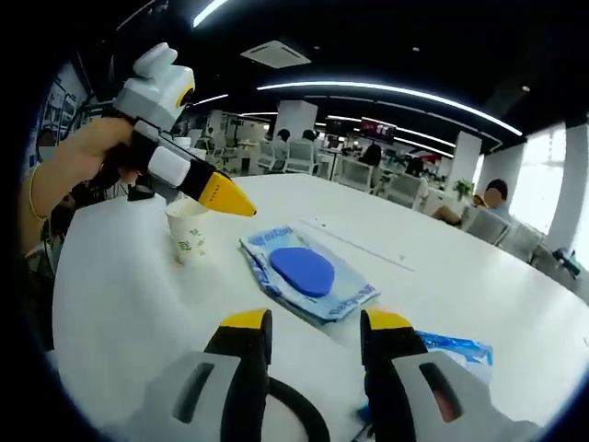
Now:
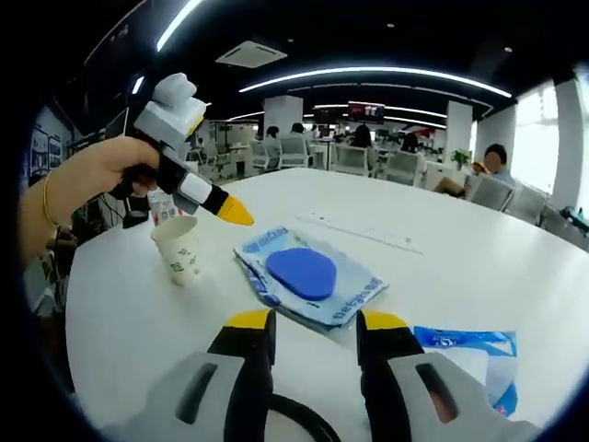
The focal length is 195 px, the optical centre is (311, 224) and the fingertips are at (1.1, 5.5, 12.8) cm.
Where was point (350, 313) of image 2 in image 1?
[345, 311]
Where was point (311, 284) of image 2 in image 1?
[310, 281]
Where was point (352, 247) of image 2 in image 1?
[350, 255]
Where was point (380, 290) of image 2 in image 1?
[372, 296]
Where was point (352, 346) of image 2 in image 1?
[345, 342]
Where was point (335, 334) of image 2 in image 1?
[329, 328]
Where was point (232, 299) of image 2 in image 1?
[234, 287]
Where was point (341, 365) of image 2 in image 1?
[333, 358]
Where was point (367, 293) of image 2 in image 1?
[361, 296]
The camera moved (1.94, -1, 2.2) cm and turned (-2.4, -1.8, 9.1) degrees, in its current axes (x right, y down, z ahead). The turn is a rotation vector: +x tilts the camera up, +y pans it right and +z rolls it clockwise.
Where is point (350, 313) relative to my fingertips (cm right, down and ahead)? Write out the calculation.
In image 1: (345, 311)
Lens distortion: too large to triangulate
Depth: about 19.0 cm
Right of the camera: about 4.2 cm
Down from the camera: about 9.6 cm
From the fingertips = (right, down, depth) - fingertips = (4.2, 9.6, 19.0) - (1.1, 5.5, 12.8) = (3.1, 4.1, 6.2) cm
Between the fingers? no
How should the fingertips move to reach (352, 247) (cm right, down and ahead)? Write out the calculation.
In image 1: (350, 255)
Lens distortion: small
Without the rotation = (350, 255) rotated by (2.4, 1.8, -9.1) degrees = (360, 240)
Disparity in x = 360 - 352 = 8 px, too small to triangulate
Depth: about 35.0 cm
Right of the camera: about 7.5 cm
Down from the camera: about 4.2 cm
From the fingertips = (right, down, depth) - fingertips = (7.5, 4.2, 35.0) - (1.1, 5.5, 12.8) = (6.4, -1.3, 22.2) cm
Between the fingers? no
